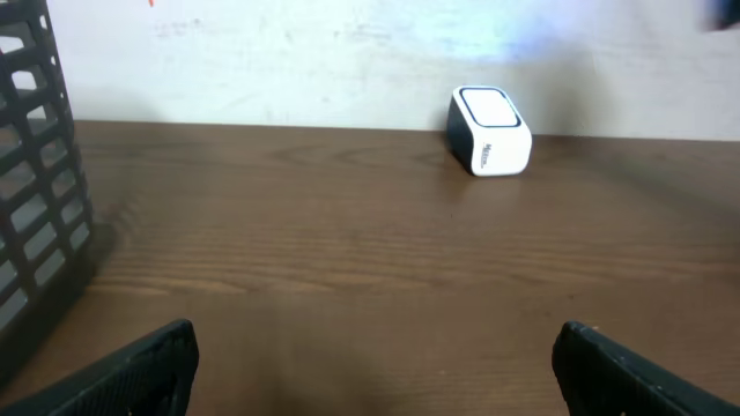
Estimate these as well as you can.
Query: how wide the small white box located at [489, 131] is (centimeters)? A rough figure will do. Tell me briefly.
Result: The small white box located at [489, 131] measures 12 cm across.
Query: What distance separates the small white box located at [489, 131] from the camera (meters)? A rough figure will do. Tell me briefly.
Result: The camera is separated from the small white box located at [489, 131] by 0.49 m.
